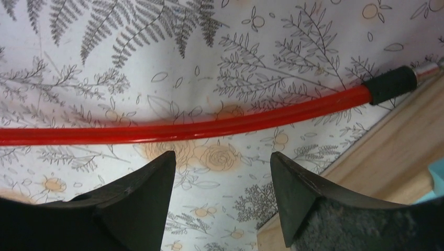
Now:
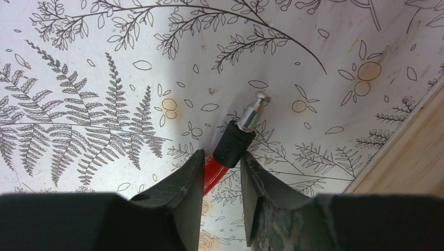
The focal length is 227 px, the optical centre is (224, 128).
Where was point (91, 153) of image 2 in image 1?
[134, 27]
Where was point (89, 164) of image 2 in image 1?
[128, 41]
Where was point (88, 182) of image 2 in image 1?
[121, 65]
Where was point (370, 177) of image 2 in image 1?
[414, 104]
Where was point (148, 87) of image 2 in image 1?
out of view
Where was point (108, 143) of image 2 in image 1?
[158, 17]
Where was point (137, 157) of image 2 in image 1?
[185, 41]
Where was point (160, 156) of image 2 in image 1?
[211, 44]
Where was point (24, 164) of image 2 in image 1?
[52, 27]
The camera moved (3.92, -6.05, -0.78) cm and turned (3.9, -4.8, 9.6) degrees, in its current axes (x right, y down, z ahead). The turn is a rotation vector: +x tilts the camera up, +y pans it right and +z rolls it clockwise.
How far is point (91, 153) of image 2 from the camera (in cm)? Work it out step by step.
In image 1: (134, 27)
Lens distortion: small
Without the rotation = (134, 27) rotated by (-3.9, 4.8, -9.6) degrees = (144, 62)
Shift in y = 62 - 153 = -91 px
Pixels from centre = 62 - 128 = -66 px
Depth = (focal length × move down - pixels from centre × move ahead) / shift = (227 × (-6.05) - (-66) × (-0.78)) / (-91) = (-1373.35 - 51.48) / (-91) = -1424.83 / (-91) = 15.7 cm
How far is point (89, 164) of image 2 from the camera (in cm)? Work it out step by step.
In image 1: (128, 41)
Lens distortion: small
Without the rotation = (128, 41) rotated by (-3.9, 4.8, -9.6) degrees = (140, 75)
Shift in y = 75 - 164 = -89 px
Pixels from centre = 75 - 128 = -53 px
Depth = (focal length × move down - pixels from centre × move ahead) / shift = (227 × (-6.05) - (-53) × (-0.78)) / (-89) = (-1373.35 - 41.34) / (-89) = -1414.69 / (-89) = 15.9 cm
